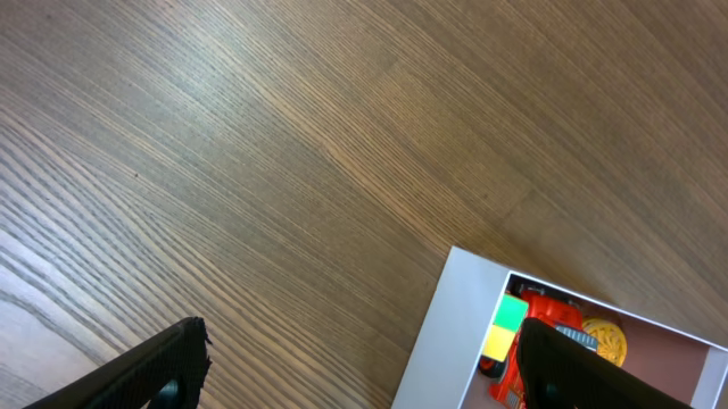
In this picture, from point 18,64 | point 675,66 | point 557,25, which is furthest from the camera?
point 675,66

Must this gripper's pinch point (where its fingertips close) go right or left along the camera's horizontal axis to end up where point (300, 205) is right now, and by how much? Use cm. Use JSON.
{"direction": "left", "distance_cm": 5.0}

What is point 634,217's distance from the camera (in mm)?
350

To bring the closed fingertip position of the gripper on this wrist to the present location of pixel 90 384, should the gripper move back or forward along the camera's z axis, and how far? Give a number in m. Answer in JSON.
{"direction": "back", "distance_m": 0.034}

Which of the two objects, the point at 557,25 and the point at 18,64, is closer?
the point at 18,64

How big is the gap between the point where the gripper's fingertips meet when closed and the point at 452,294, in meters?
0.199

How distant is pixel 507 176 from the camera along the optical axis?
32.5 centimetres

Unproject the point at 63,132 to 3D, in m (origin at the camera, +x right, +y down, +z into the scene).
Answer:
(-0.219, -0.053, 0.266)

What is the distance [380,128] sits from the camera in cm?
30.4

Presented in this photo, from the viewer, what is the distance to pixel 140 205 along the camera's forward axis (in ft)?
0.908

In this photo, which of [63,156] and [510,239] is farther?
[510,239]

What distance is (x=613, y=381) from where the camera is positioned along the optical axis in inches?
2.43

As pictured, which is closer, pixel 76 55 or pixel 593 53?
pixel 76 55

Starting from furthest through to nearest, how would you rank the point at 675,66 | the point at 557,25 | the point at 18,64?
the point at 675,66 > the point at 557,25 > the point at 18,64

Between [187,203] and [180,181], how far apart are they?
0.71 inches

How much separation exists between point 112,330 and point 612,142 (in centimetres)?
45.5

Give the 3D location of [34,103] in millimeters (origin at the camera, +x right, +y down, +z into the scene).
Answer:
(-236, -73, 262)

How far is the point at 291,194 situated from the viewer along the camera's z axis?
0.968 ft

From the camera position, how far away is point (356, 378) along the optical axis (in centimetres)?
31.2

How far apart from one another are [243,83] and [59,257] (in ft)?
0.616

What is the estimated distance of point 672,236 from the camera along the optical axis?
14.10 inches

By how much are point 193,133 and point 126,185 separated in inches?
2.47

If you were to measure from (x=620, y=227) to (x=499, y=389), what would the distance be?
0.620 ft

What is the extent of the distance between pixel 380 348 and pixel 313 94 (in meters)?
0.218

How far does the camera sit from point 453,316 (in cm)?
26.9

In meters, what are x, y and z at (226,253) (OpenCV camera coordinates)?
(-0.108, 0.038, 0.289)

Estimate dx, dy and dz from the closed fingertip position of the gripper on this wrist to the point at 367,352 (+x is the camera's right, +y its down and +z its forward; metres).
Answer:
(0.004, 0.091, 0.217)
